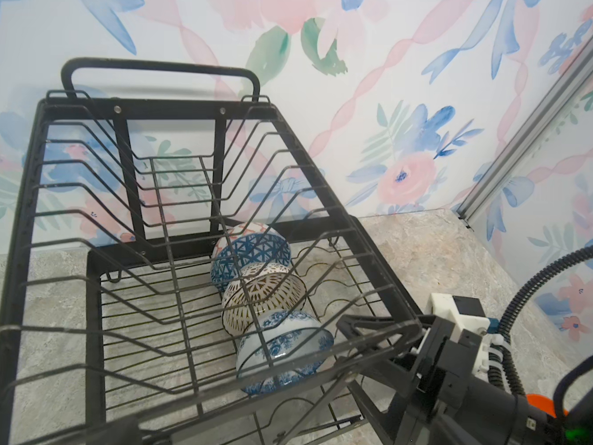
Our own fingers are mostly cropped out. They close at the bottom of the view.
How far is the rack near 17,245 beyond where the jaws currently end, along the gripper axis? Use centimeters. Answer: To be level with the rack near 17,245, the gripper must still advance 8.7 cm.
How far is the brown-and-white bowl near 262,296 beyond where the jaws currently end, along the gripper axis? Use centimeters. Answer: To be level with the brown-and-white bowl near 262,296, the gripper must still advance 23.9 cm.
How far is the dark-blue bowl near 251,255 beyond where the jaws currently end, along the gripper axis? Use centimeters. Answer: To be level with the dark-blue bowl near 251,255, the gripper must still advance 28.2 cm.
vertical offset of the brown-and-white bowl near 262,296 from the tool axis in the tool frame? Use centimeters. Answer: In the gripper frame, the vertical correction needed to align with the brown-and-white bowl near 262,296 is 10.7 cm down.
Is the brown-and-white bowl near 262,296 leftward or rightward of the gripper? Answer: Compared with the jaws, the brown-and-white bowl near 262,296 is off to the left.
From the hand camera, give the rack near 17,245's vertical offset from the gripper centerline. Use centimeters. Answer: In the gripper's frame, the rack near 17,245 sits relative to its pointing line, up or down, at 2.3 cm up.
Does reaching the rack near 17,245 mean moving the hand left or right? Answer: The lateral correction needed for the rack near 17,245 is to the left.
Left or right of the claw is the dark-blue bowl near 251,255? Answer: Relative to the gripper, the dark-blue bowl near 251,255 is on the left.
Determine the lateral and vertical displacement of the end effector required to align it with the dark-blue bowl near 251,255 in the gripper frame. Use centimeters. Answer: The alignment correction needed for the dark-blue bowl near 251,255 in the tool frame is 3.9 cm left and 7.7 cm down.
